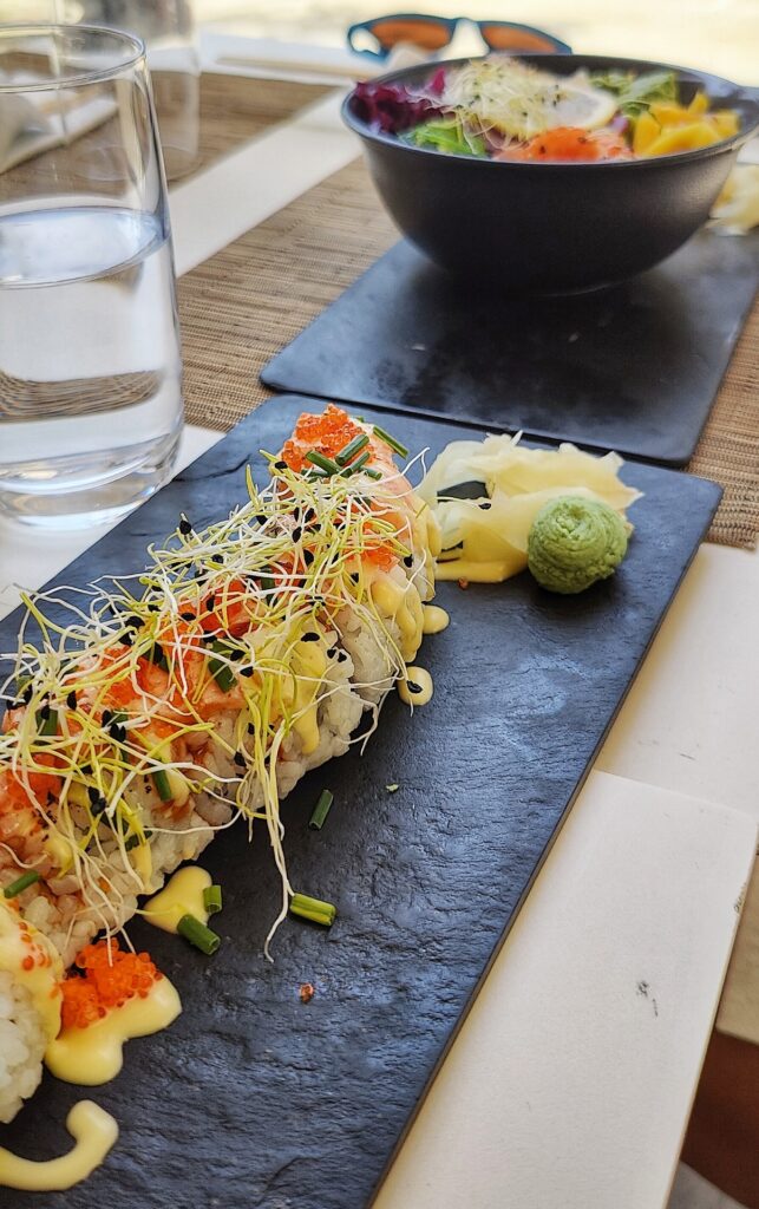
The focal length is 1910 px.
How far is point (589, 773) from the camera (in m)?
0.742
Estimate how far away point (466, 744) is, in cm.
74.5
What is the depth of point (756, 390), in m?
0.951
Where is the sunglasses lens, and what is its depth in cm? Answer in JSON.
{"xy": [515, 39], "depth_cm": 121.3}
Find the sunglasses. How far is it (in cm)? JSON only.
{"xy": [445, 34], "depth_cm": 123.9}
